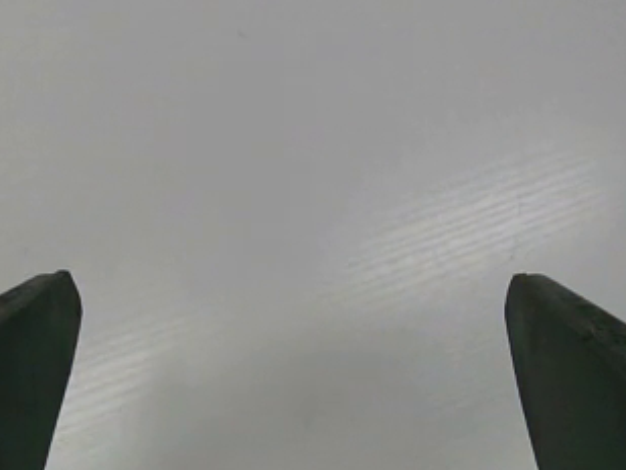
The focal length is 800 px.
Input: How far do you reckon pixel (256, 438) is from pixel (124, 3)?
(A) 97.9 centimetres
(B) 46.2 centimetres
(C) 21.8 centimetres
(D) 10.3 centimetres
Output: (C) 21.8 centimetres
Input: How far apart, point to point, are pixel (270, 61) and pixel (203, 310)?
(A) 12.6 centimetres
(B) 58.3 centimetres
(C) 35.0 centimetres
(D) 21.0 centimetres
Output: (A) 12.6 centimetres
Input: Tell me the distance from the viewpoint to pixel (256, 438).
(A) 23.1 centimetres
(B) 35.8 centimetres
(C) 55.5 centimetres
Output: (B) 35.8 centimetres
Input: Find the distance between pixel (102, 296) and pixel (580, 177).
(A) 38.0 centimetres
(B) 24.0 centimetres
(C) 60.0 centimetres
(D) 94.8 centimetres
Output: (B) 24.0 centimetres
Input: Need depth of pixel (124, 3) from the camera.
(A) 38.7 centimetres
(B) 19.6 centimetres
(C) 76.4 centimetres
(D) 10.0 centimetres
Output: (A) 38.7 centimetres
